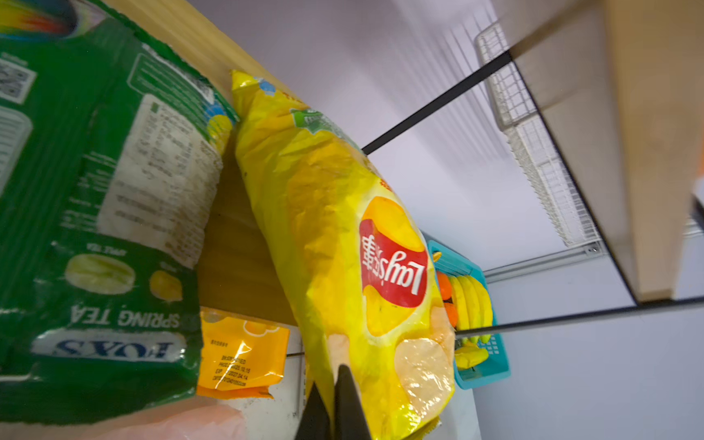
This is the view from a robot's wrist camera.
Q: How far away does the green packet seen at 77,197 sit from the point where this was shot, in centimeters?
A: 8.5cm.
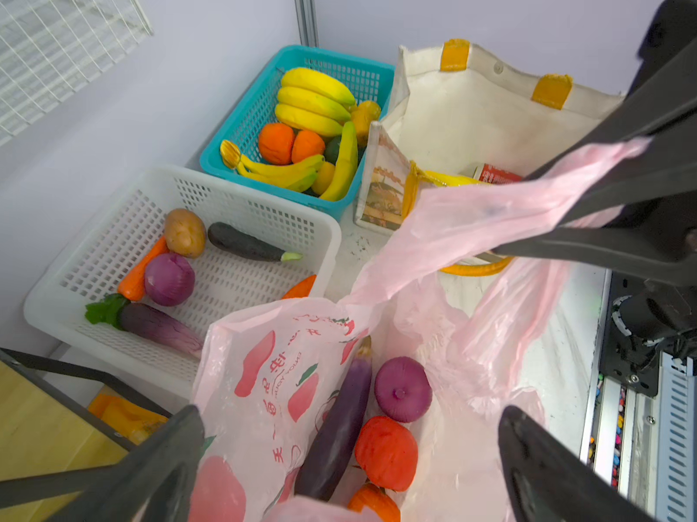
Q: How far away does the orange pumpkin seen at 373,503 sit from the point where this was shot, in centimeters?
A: 32.0cm.
